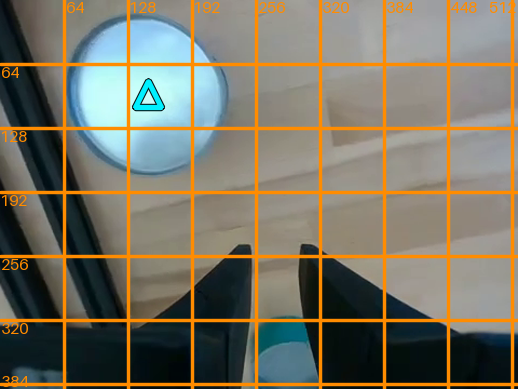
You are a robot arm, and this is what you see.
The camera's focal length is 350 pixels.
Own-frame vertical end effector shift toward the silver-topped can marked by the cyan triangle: up
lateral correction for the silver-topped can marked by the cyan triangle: left 0.050 m
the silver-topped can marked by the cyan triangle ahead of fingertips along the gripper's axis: 0.060 m
